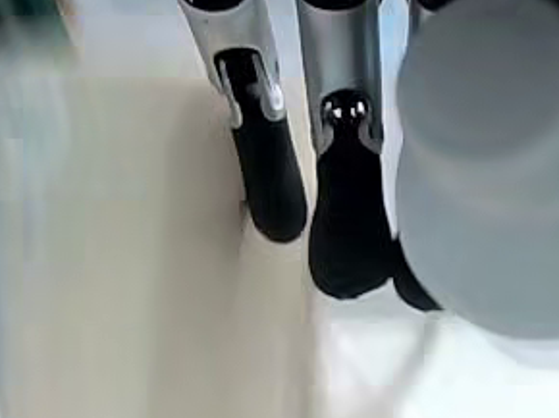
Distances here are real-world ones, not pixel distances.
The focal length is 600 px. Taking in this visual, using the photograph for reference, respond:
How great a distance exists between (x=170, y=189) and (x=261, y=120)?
2.8 centimetres

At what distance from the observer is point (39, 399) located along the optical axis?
6.76 inches

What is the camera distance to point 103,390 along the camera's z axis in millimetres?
165

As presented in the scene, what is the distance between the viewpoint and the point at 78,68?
0.464ft

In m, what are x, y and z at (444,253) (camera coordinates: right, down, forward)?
(0.026, 0.007, 0.091)

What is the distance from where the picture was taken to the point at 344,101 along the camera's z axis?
5.53 inches

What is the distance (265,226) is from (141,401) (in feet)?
0.18

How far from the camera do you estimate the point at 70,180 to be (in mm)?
153

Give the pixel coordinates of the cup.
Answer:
(145, 341)

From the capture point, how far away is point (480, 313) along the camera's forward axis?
9.4cm

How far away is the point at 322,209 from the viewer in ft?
0.46

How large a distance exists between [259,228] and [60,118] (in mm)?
51

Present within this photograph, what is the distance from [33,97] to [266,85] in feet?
0.17

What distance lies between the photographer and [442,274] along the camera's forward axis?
0.09 meters

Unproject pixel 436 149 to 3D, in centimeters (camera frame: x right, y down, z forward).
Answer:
(2.1, -0.8, 7.7)

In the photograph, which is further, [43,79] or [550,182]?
[43,79]

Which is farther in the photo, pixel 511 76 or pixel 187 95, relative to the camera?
pixel 187 95
